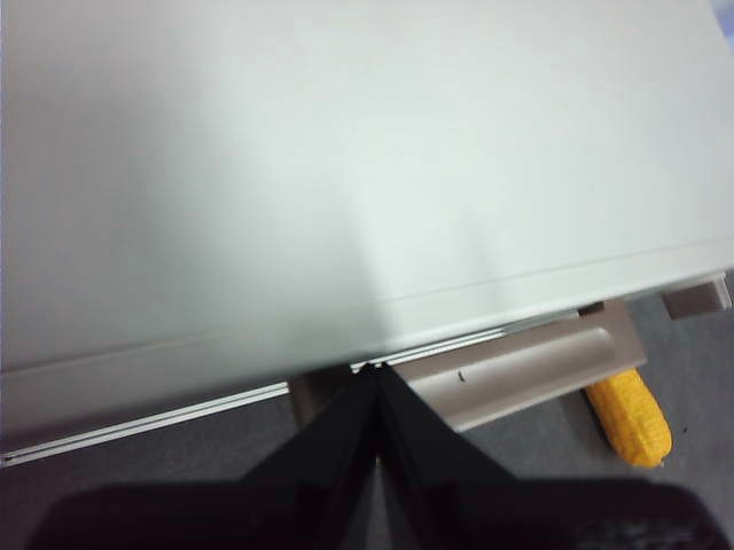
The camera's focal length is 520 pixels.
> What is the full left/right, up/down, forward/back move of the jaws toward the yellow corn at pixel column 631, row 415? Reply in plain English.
Should be 197 millimetres to the right, 173 millimetres down and 237 millimetres forward.
